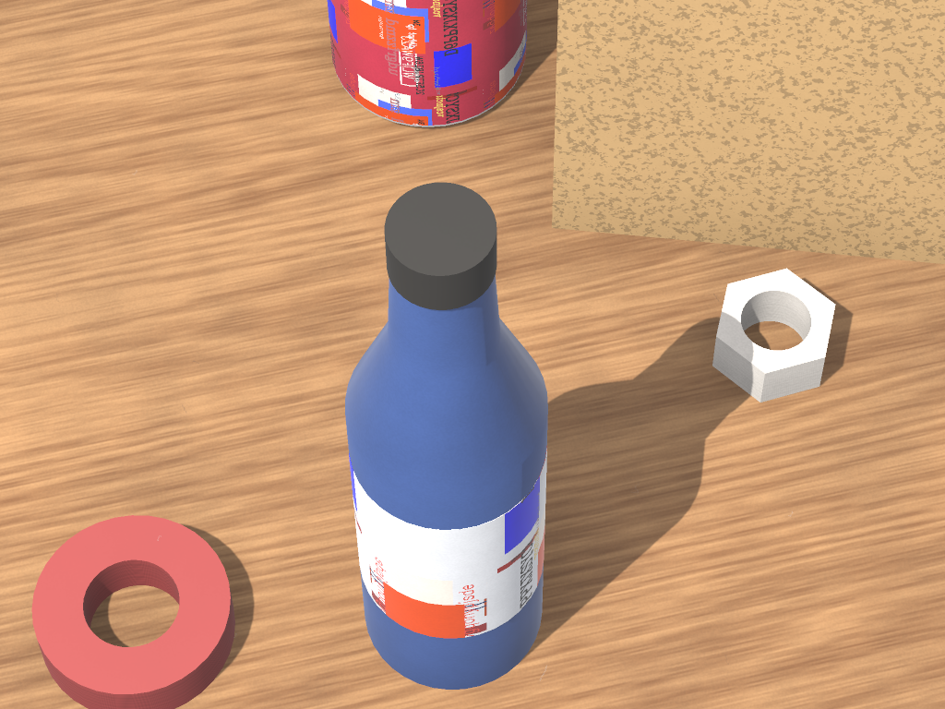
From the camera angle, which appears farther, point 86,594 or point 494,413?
point 86,594

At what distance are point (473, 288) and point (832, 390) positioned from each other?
271 mm

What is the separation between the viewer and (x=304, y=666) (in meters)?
0.922

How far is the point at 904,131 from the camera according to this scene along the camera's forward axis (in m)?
0.937

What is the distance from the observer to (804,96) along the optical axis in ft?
3.040

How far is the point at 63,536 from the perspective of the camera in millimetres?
948

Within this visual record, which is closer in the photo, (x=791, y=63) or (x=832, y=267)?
(x=791, y=63)

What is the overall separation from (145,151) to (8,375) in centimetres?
10.6

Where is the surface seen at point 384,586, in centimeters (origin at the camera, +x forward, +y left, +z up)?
(87.0, 2.8, -7.3)

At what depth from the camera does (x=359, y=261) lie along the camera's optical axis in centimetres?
100.5

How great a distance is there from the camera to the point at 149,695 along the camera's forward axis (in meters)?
0.900

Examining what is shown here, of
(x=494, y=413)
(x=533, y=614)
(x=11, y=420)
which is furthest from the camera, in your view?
(x=11, y=420)

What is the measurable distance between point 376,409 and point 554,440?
18.3cm

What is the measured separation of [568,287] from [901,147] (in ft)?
0.436

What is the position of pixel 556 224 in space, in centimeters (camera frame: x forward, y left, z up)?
(101.0, -3.1, 4.7)

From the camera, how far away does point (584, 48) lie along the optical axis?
0.918m

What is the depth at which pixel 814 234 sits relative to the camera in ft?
3.268

